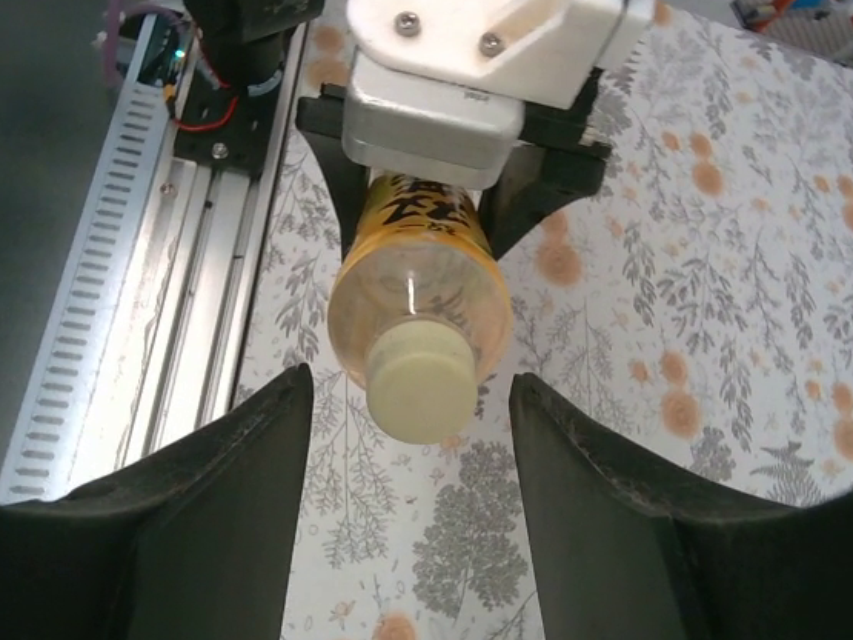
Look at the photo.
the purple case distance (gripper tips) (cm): purple case not visible
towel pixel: not in the image
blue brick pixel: not in this picture
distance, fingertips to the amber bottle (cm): 4.3
